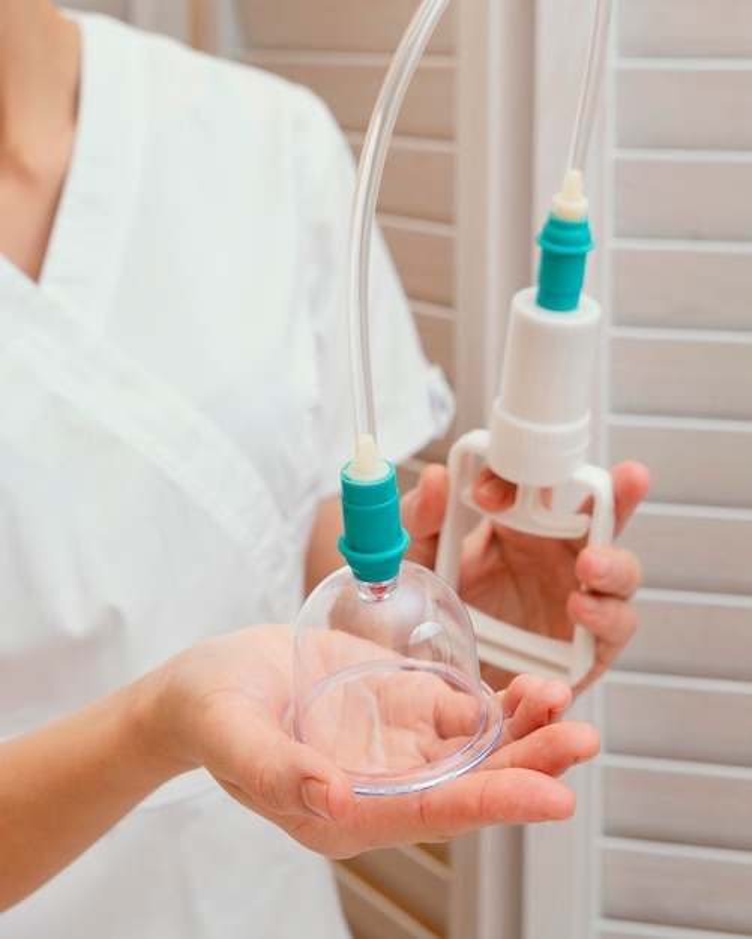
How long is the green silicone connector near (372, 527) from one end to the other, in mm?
39 millimetres or so.
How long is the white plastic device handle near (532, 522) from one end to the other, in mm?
108 millimetres or so.
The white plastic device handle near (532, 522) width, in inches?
About 3.0 inches.
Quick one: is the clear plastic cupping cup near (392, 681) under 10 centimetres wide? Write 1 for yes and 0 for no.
1
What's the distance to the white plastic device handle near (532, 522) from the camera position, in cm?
I'd estimate 82.8 centimetres.
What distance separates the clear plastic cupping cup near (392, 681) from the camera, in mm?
Roughly 740 millimetres.
